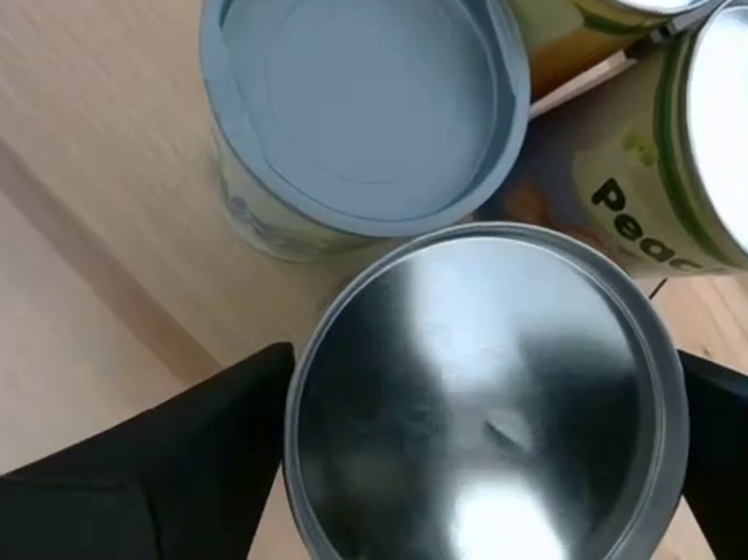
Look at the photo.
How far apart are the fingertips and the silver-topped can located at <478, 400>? Approximately 2.6 centimeters.
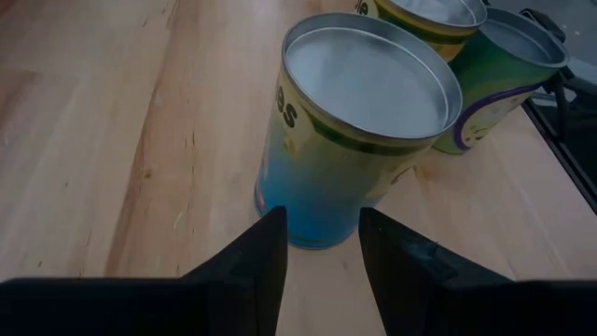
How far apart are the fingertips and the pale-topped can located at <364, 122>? Approximately 3.8 centimeters.
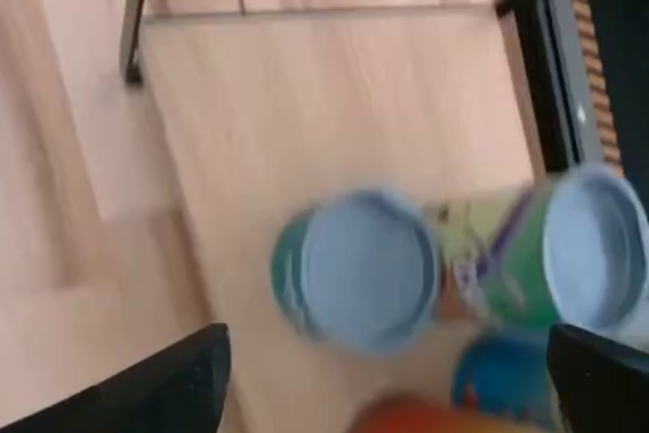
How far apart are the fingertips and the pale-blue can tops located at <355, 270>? Approximately 9.1 centimeters.
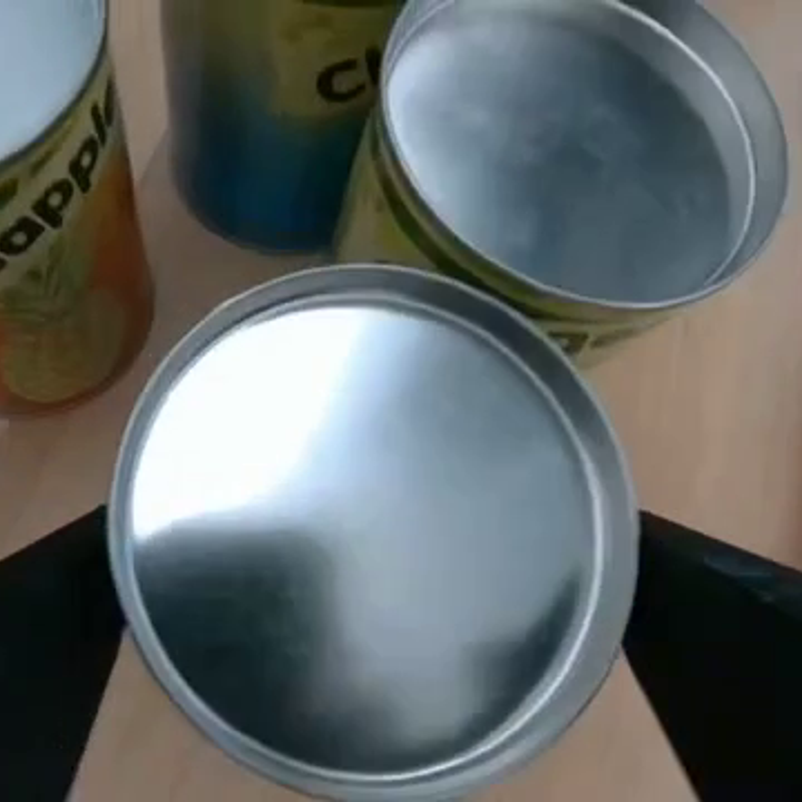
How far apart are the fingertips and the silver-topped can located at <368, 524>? Approximately 1.9 centimeters.
